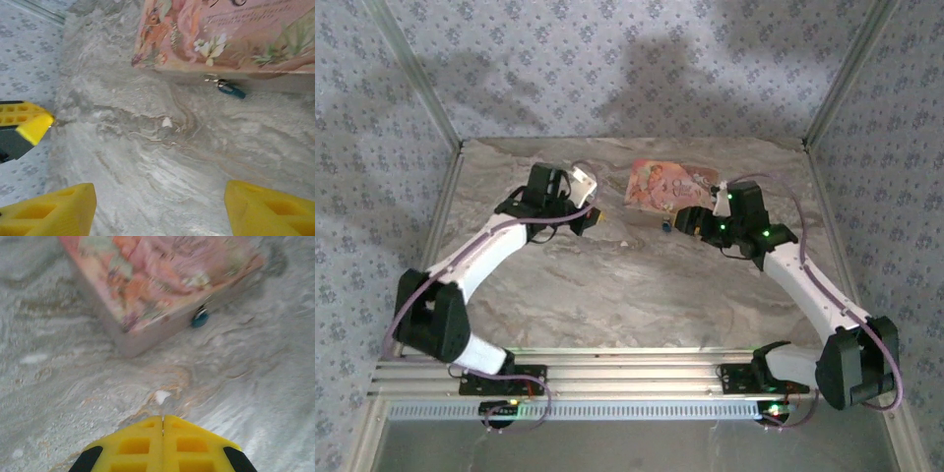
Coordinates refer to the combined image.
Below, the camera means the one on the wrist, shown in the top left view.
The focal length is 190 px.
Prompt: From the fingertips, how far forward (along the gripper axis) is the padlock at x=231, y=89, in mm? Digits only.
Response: 139

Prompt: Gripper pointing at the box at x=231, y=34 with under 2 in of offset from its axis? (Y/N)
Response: N

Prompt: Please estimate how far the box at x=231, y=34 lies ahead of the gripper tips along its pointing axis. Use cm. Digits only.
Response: 12.4

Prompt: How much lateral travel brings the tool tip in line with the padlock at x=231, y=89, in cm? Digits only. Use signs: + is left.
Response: -8.2

